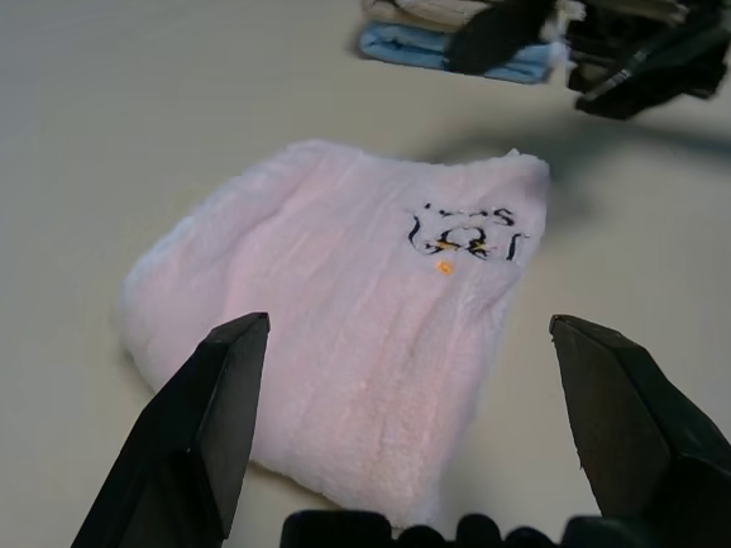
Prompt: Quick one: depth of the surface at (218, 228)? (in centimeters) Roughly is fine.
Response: about 20 cm

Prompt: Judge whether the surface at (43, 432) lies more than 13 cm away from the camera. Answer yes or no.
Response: yes

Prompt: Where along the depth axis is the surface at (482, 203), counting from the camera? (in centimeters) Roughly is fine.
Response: about 23 cm

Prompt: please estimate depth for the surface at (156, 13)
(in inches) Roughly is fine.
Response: about 21 in

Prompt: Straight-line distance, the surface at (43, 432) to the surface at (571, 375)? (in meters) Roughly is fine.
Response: about 0.18 m

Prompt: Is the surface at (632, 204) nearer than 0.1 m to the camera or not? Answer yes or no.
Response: no

